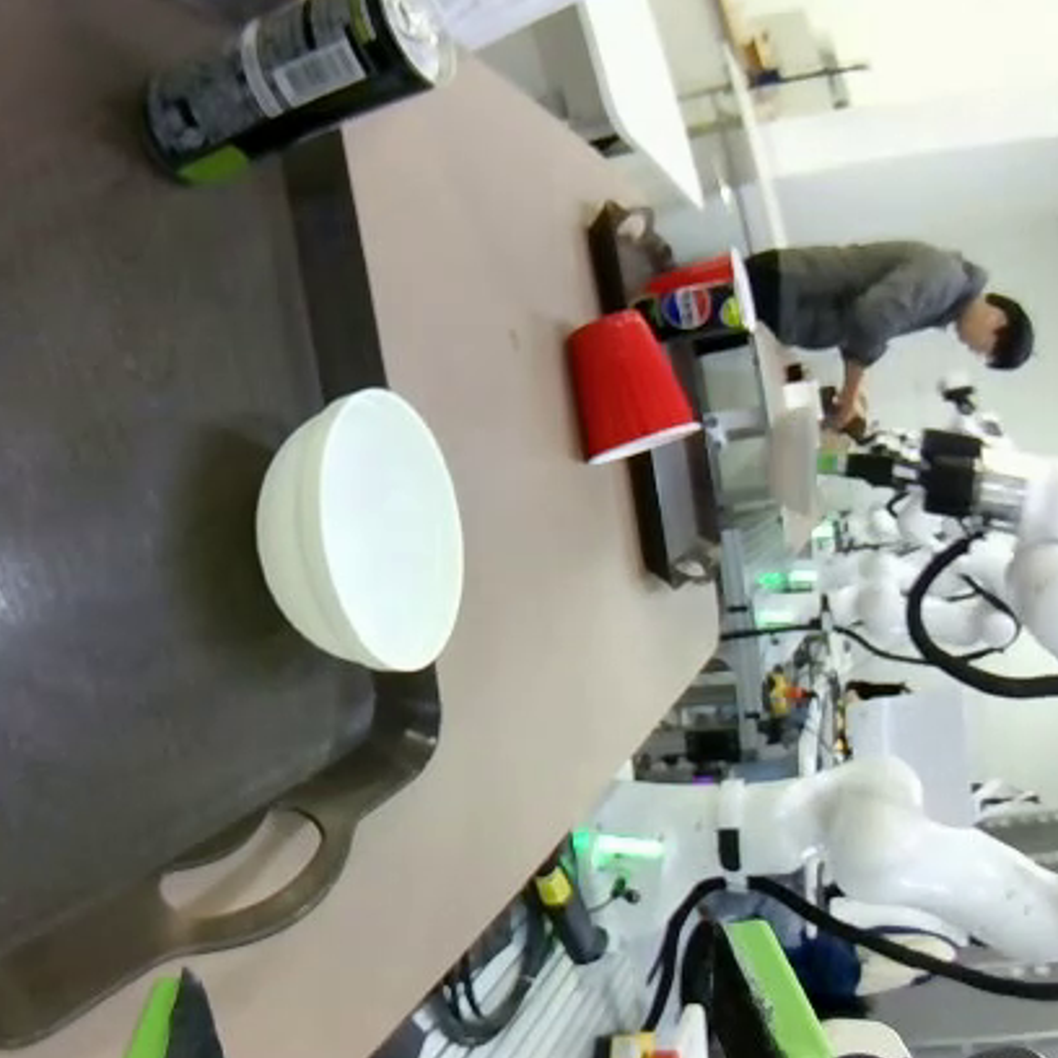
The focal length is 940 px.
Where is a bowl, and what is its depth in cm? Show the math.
Position in the image: (356, 514)
Endpoints: (360, 392), (360, 662)
Size in pixels = 662 - 392 = 270 px
True size: about 10.2 cm
Distance = focal length * true size / size in pixels = 940 * 10.2 / 270 = 35.5 cm
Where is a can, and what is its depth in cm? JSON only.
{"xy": [356, 47], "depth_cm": 28.5}
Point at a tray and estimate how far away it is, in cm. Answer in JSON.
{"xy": [55, 348], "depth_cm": 28.7}
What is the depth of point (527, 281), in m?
0.695
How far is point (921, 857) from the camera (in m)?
0.876
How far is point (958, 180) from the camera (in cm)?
354.4
